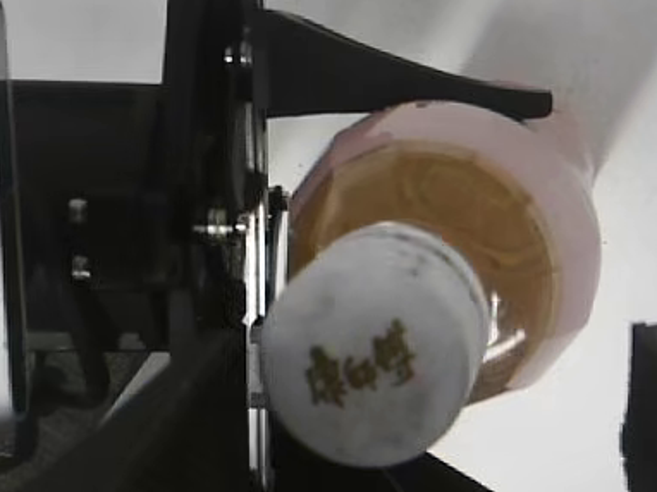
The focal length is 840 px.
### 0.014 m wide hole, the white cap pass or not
No.

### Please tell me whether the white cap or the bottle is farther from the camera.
The bottle.

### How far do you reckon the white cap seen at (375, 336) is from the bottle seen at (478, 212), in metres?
0.043 m.

